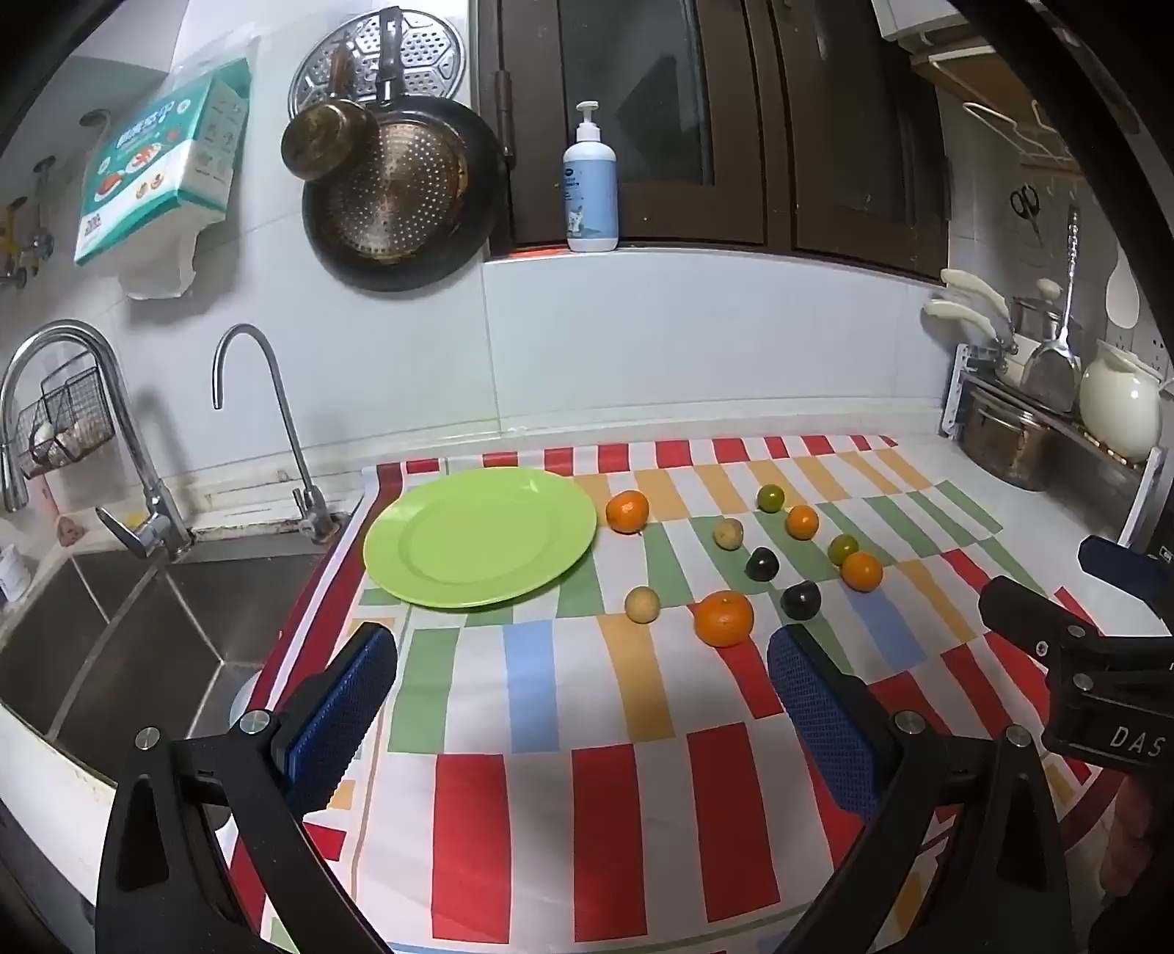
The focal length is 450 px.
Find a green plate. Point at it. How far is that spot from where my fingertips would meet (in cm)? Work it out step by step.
Where the fingertips would meet: at (581, 615), depth ≈ 13.1 cm
Green plate: at (475, 538), depth ≈ 41.1 cm
Ahead = object depth - fingertip depth = 41.1 - 13.1 = 28.0 cm
Right of the fingertips ≈ -9.9 cm
Down from the fingertips ≈ 0.2 cm
Distance = sqrt(ahead^2 + right^2 + down^2) = sqrt(28.0^2 + (-9.9)^2 + 0.2^2) = 29.7 cm
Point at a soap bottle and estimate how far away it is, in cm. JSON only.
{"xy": [588, 164], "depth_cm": 38.6}
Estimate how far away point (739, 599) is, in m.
0.289
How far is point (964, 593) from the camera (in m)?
0.291
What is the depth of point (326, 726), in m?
0.067
